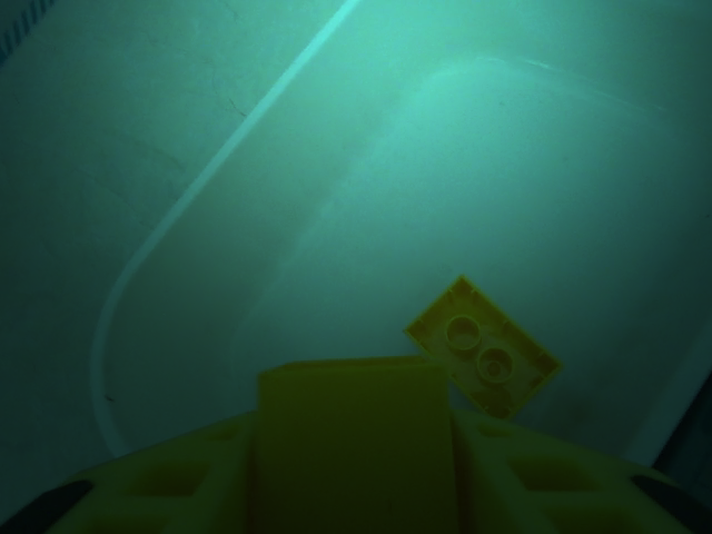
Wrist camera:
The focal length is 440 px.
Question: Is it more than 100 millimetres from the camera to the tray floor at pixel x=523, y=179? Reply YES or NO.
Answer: YES

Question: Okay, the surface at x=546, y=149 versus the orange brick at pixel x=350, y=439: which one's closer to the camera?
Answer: orange brick at pixel x=350, y=439

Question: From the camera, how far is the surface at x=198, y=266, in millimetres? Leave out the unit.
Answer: 178

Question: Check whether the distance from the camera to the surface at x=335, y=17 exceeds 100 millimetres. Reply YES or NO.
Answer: YES

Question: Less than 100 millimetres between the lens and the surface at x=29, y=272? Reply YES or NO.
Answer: NO

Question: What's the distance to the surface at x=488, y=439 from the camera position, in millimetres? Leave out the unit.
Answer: 75

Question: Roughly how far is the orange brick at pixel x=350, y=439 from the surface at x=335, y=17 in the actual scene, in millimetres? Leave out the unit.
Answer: 164

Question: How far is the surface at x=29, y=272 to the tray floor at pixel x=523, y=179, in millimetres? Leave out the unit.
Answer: 285

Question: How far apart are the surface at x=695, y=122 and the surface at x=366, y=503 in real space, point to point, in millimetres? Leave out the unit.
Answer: 195

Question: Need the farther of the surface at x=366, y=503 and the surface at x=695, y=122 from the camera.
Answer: surface at x=695, y=122

